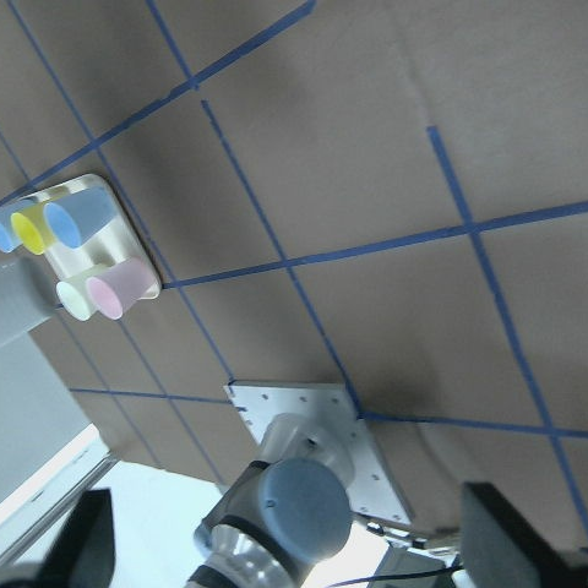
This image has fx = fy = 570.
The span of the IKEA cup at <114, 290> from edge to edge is 6.5cm.
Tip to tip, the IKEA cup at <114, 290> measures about 9.8cm.
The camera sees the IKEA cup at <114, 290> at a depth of 84.3cm.
